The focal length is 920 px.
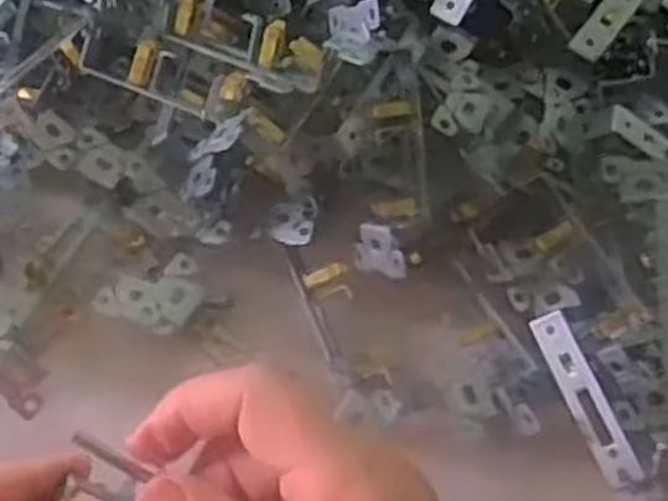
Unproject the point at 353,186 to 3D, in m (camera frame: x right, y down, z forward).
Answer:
(0.007, -0.028, 0.401)

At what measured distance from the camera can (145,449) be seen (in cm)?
29.6

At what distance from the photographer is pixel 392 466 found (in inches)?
11.00

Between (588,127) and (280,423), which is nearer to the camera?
(280,423)

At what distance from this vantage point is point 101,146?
1.253 ft

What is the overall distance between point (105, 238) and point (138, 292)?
0.04 m

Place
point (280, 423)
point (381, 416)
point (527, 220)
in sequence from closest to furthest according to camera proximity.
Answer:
point (280, 423) → point (381, 416) → point (527, 220)

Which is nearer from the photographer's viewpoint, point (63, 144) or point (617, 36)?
point (63, 144)

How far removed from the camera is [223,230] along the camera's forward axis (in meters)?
0.38

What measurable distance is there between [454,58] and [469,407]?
0.14 m

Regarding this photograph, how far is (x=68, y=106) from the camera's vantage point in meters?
0.41

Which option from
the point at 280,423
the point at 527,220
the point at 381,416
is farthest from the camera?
the point at 527,220

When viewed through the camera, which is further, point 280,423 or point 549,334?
point 549,334

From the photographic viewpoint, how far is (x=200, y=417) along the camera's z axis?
11.36 inches

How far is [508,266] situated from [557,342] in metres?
0.04

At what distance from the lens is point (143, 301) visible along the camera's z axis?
36.3cm

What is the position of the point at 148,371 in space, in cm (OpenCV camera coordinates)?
(-7.7, 5.0, 37.7)

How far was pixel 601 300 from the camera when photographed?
0.39 m

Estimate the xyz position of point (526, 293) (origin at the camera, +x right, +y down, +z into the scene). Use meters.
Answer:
(0.079, 0.017, 0.408)

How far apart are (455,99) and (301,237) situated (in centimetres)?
8.4

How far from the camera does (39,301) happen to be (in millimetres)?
381

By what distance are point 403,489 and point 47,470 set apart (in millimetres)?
115

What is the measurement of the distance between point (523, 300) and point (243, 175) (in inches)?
5.12
